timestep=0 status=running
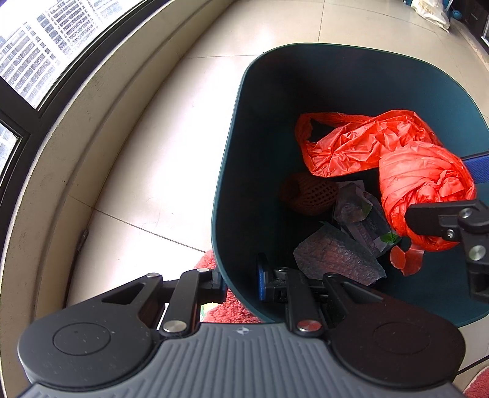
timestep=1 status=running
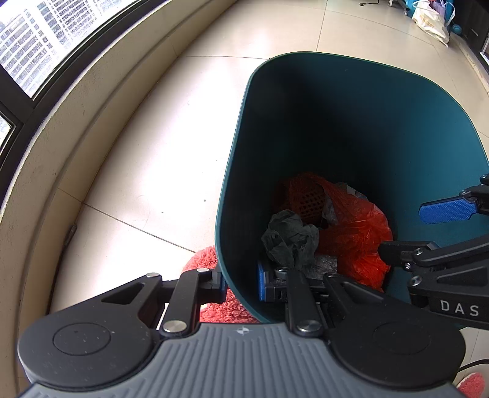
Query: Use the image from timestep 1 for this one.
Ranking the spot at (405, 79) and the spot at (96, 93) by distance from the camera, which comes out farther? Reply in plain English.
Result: The spot at (96, 93) is farther.
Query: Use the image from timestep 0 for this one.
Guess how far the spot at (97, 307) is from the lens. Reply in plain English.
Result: Approximately 6.6 cm.
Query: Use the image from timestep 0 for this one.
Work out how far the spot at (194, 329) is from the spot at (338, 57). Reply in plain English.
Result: 24.1 cm or so.
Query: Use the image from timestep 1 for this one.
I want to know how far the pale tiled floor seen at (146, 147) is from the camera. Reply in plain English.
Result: It's 53.2 cm away.
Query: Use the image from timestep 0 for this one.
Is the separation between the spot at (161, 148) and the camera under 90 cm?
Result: yes
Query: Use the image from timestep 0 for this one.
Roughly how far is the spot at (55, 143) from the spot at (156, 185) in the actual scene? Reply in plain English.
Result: Approximately 27.7 cm.
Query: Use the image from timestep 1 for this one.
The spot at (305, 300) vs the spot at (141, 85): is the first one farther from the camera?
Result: no
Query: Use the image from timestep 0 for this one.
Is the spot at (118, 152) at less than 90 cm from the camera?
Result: yes
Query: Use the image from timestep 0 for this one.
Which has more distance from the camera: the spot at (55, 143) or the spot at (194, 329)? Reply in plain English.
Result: The spot at (55, 143) is deeper.
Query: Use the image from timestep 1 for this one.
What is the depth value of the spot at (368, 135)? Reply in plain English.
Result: Its depth is about 26.6 cm.
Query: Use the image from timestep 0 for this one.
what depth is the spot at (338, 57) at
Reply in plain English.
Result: 17.4 cm or so.
